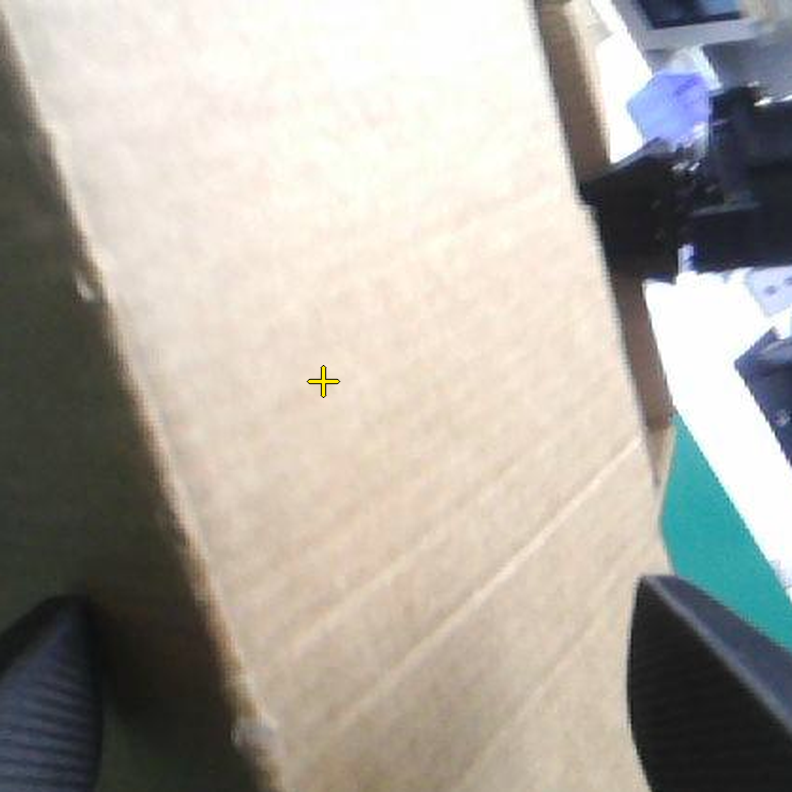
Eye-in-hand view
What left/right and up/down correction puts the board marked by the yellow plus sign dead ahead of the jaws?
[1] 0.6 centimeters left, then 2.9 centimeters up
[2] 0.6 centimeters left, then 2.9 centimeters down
1
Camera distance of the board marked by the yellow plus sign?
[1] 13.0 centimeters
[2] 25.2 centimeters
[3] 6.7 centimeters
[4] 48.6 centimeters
1
